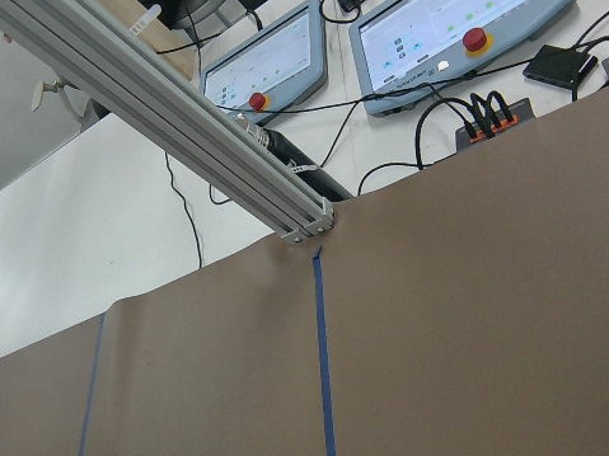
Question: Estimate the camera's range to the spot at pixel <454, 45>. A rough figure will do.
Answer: 32 inches

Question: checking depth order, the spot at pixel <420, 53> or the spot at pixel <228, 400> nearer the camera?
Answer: the spot at pixel <228, 400>

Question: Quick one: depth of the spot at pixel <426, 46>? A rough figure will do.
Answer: 33 inches

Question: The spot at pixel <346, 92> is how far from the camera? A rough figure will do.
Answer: 37 inches

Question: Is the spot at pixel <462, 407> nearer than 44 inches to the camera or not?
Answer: yep

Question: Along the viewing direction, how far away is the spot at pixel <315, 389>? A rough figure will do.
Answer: 24 inches

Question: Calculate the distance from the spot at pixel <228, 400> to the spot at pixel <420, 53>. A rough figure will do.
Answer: 21 inches

